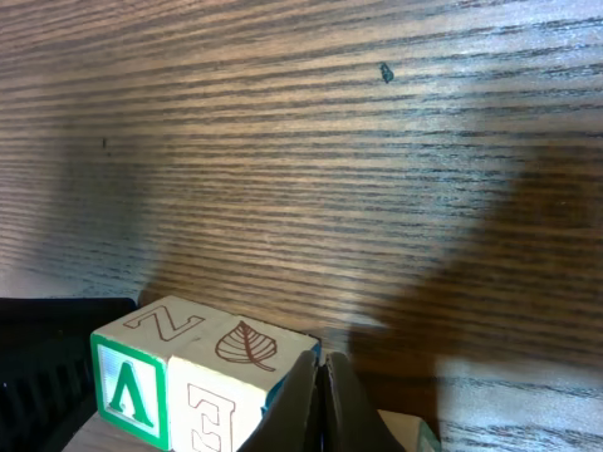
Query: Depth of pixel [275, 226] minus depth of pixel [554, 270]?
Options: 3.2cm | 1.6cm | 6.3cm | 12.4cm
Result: 3.2cm
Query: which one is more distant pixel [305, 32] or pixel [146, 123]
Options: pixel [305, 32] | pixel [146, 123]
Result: pixel [146, 123]
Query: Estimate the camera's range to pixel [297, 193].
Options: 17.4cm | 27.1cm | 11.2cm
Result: 11.2cm
